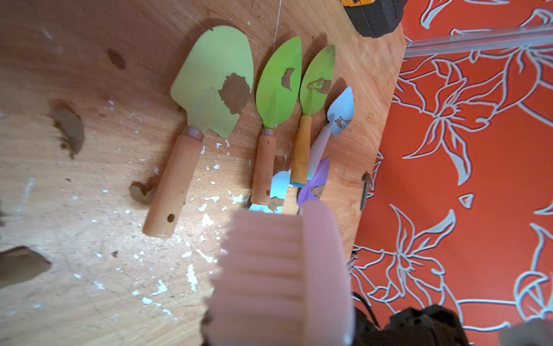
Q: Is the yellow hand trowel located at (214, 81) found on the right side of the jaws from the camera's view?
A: No.
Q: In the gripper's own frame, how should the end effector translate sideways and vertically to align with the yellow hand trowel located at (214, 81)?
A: Move the gripper 0.064 m to the left and 0.073 m up.
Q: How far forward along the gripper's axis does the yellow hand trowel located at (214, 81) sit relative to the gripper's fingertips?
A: Around 0.143 m to go.
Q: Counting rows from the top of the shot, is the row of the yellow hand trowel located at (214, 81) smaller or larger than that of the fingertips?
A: The row number is smaller for the yellow hand trowel located at (214, 81).
